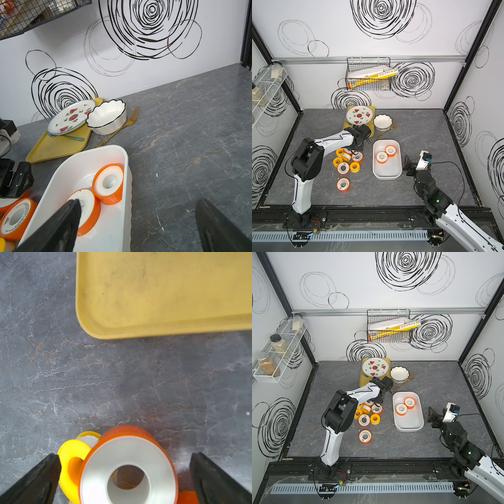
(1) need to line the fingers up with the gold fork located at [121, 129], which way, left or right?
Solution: Left.
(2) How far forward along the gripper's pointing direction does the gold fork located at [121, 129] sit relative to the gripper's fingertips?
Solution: ~33.0 centimeters.
